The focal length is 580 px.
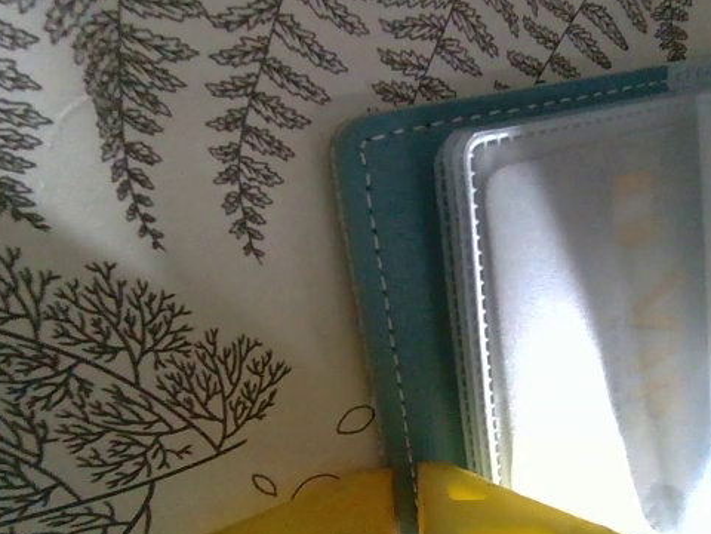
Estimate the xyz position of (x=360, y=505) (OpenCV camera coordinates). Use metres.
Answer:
(0.001, 0.032, 0.077)

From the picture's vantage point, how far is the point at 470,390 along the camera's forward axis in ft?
0.29

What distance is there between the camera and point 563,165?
87mm

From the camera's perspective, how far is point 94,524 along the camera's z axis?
0.08 metres

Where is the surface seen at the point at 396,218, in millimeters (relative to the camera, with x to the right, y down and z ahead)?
(6, -7, 83)

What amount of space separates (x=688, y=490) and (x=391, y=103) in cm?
9.7

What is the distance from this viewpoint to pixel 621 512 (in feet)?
0.35

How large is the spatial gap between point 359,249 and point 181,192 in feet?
0.08

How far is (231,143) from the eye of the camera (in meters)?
0.07

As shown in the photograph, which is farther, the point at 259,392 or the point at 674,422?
the point at 674,422

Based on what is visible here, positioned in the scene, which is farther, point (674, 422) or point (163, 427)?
point (674, 422)

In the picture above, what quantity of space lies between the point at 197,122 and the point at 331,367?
0.04 metres

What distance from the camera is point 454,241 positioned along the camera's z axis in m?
0.08

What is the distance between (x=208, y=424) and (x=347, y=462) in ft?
0.07

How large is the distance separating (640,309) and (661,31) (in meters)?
0.05

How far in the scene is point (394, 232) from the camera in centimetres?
8.3

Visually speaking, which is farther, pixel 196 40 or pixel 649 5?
pixel 649 5

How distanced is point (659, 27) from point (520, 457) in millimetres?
77

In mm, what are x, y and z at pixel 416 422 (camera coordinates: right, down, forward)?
(10, 24, 90)

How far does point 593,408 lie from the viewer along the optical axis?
98mm

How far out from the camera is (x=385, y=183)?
82mm
